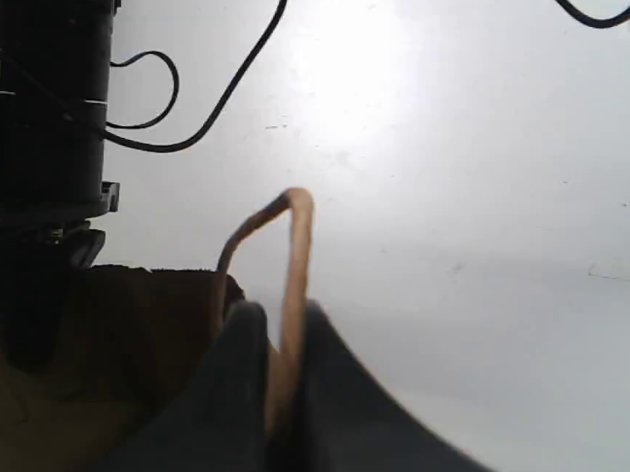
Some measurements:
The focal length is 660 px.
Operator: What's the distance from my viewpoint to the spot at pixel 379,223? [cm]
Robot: approximately 51.6cm
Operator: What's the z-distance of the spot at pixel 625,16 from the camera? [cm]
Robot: approximately 57.6cm
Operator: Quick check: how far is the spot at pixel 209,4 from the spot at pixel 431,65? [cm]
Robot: approximately 25.8cm
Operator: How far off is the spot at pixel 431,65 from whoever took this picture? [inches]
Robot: approximately 23.3in
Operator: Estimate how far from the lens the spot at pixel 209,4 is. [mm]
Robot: approximately 691mm
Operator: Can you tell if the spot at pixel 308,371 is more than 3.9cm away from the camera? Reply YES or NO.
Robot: YES
